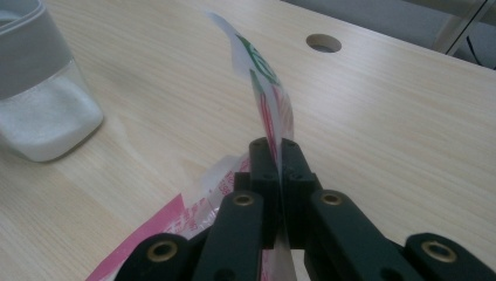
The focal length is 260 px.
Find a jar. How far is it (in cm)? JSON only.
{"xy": [40, 100], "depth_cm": 17.7}
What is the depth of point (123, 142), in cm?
22.8
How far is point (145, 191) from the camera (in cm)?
19.9
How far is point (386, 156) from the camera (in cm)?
23.7
